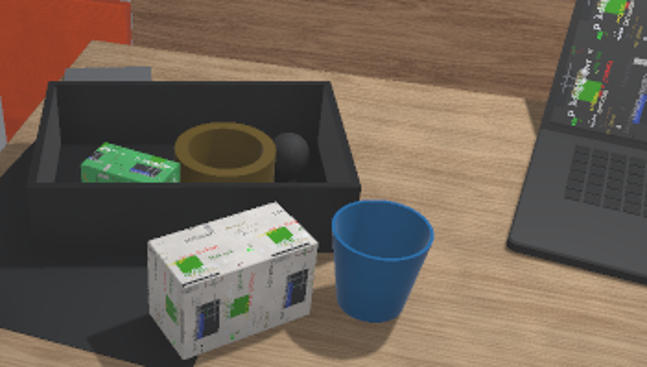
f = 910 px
Depth of pixel [323, 242] from the viewer?
Approximately 86.4cm
Any idea how far the cup seen at [373, 277] is from the ball seen at [290, 153]?
Approximately 22.8cm
Give me the range from the camera to the ball seen at [290, 153].
Approximately 94.5cm
Is distance camera to the cup seen at [373, 277] smaller than 40cm?
No
How far into the scene is pixel [52, 281], counting from the camera?
Approximately 79.7cm
Which one is closer to the lens, pixel [546, 146] or pixel [266, 266], in this image?
Pixel [266, 266]
